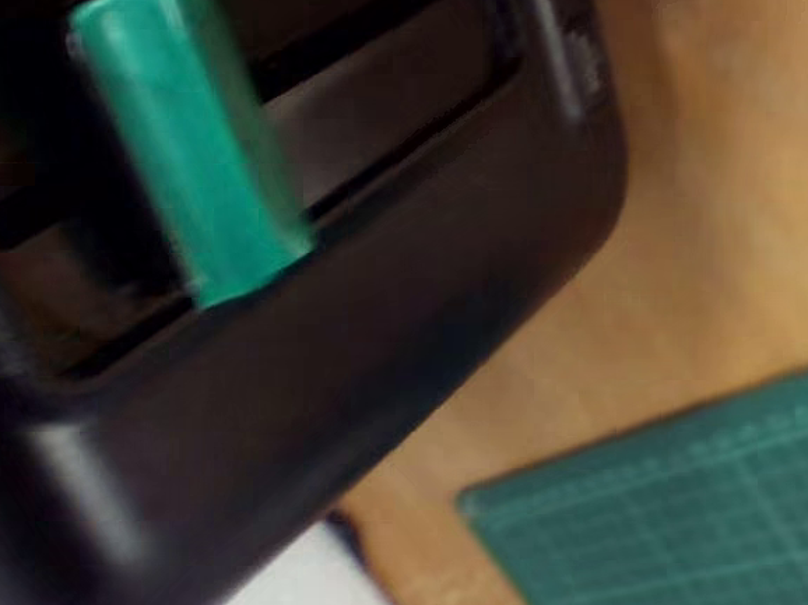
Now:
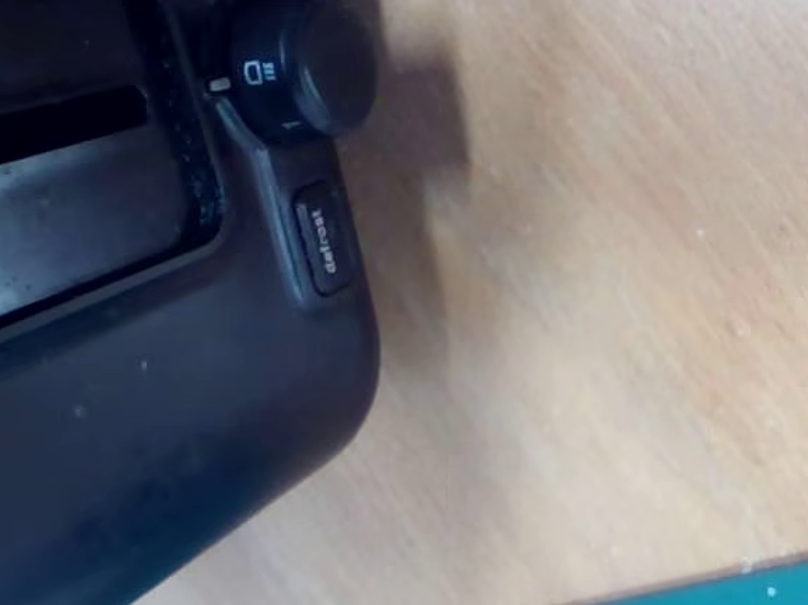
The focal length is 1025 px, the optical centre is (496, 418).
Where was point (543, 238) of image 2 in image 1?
[763, 34]
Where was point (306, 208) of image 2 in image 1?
[576, 36]
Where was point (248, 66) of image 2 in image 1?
out of view
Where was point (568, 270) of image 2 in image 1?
[788, 60]
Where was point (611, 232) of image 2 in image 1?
out of view
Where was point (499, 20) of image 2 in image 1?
out of view
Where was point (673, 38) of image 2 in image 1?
out of view
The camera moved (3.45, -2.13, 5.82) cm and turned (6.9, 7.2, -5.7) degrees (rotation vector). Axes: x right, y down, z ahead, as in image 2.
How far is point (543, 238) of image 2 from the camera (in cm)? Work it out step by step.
In image 1: (763, 34)
Lens distortion: small
With the camera's turn undone = (763, 34) rotated by (-6.9, -7.2, 5.7) degrees = (651, 197)
Parallax in x = 651 - 543 = 108 px
Pixels from centre = 651 - 496 = 155 px
Depth = (focal length * move right - pixels from centre * move ahead) / parallax = (1025 * 3.45 - 155 * 5.82) / 108 = (3536.25 - 902.1) / 108 = 2634.15 / 108 = 24.4 cm
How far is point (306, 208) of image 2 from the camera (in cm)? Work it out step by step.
In image 1: (576, 36)
Lens distortion: small
With the camera's turn undone = (576, 36) rotated by (-6.9, -7.2, 5.7) degrees = (477, 175)
Parallax in x = 477 - 306 = 171 px
Pixels from centre = 477 - 496 = -19 px
Depth = (focal length * move right - pixels from centre * move ahead) / parallax = (1025 * 3.45 - (-19) * 5.82) / 171 = (3536.25 - (-110.58)) / 171 = 3646.83 / 171 = 21.3 cm
